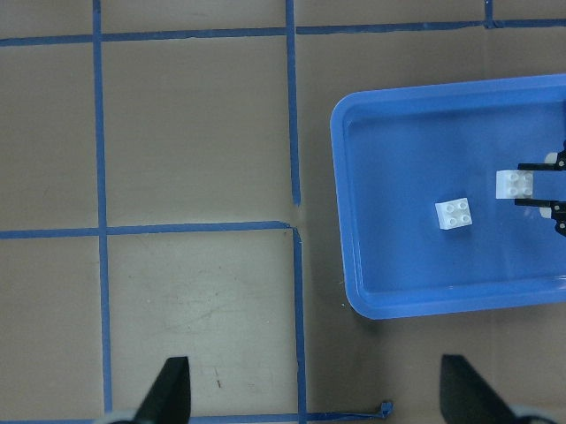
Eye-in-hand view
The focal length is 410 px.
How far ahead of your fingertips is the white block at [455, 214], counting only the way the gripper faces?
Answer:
33.3 cm
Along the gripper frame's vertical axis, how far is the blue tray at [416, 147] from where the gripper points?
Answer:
9.9 cm up
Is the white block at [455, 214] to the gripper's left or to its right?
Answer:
right
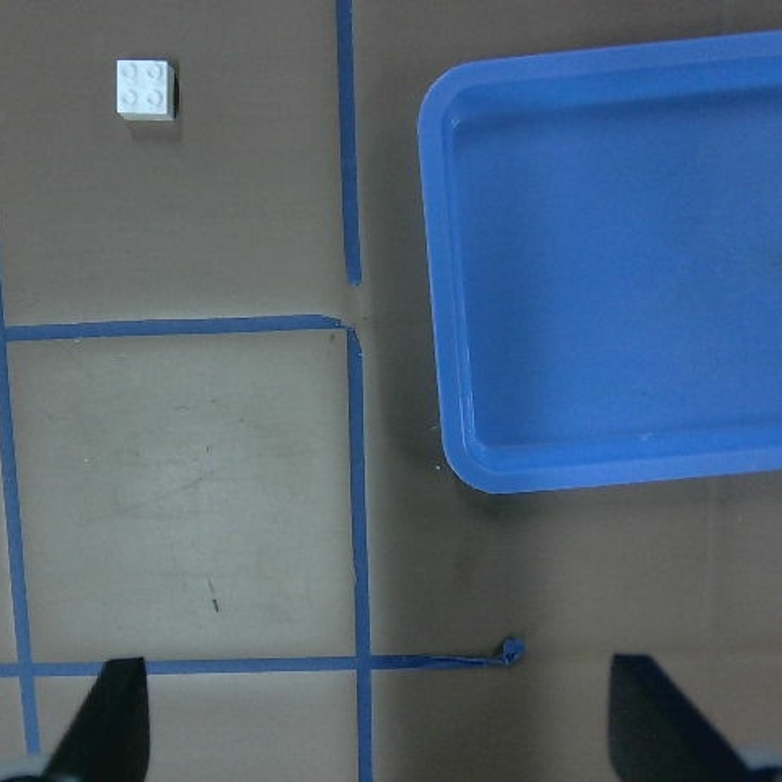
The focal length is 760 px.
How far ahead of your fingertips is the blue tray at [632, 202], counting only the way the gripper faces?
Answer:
34.8 cm
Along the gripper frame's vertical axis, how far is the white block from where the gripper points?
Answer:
21.7 cm up
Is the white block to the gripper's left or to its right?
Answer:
left
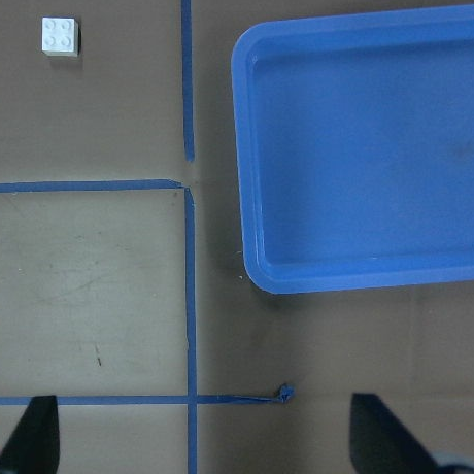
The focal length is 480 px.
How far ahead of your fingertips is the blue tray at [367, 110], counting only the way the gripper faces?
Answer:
35.0 cm
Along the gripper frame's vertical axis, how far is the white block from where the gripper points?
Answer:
21.8 cm up
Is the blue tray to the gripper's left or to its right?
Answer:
right
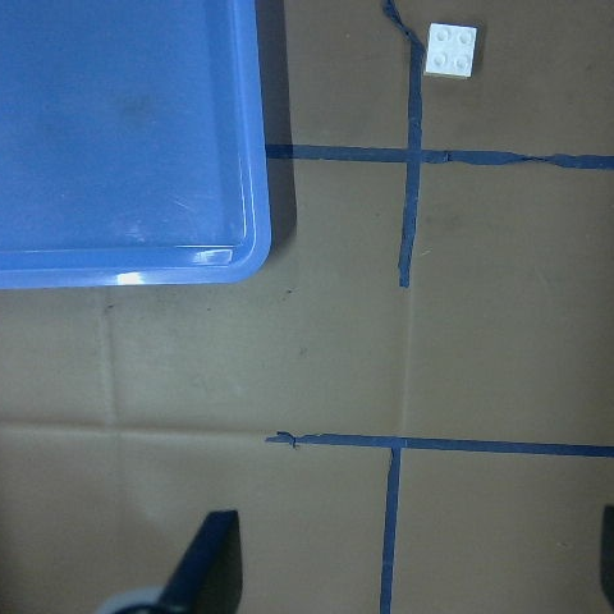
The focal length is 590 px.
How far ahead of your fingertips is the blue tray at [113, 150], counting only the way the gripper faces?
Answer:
31.2 cm
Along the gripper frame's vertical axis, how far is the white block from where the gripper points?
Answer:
21.0 cm up
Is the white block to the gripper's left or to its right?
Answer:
right
